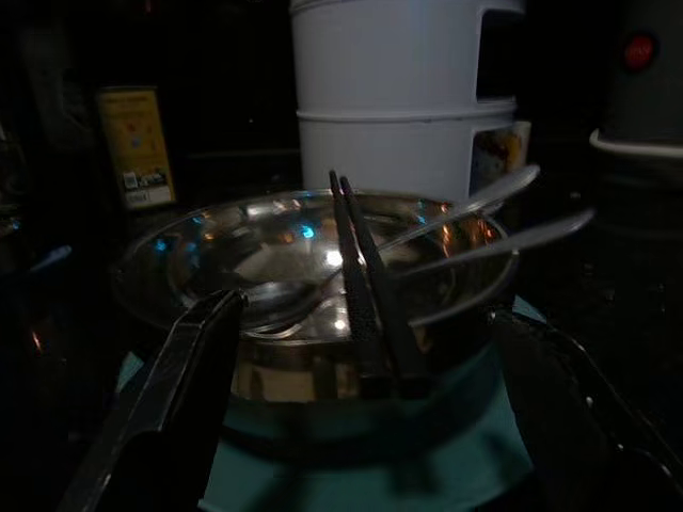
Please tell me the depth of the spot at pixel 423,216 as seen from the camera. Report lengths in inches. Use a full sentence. From the lens, the spot at pixel 423,216 is about 9.3 inches away.
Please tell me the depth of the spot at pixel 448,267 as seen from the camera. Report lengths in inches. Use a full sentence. The distance from the camera to the spot at pixel 448,267 is 7.6 inches.
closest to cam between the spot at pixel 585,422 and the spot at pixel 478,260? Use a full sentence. Comparing the spot at pixel 585,422 with the spot at pixel 478,260, the nearer to the camera is the spot at pixel 585,422.
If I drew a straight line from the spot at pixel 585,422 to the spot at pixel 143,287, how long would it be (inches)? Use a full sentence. As the crow flies, the spot at pixel 585,422 to the spot at pixel 143,287 is 6.5 inches.
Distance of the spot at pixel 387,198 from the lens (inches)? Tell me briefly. The spot at pixel 387,198 sits 9.7 inches from the camera.
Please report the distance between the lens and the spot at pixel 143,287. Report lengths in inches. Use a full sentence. The camera depth at the spot at pixel 143,287 is 7.0 inches.
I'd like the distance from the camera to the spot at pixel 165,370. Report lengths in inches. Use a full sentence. The spot at pixel 165,370 lies at roughly 2.9 inches from the camera.
